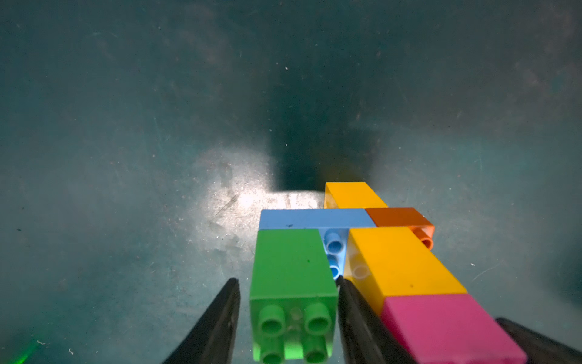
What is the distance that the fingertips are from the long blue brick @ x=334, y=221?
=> 4.0 centimeters
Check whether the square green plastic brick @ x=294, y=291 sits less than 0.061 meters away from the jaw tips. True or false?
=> True
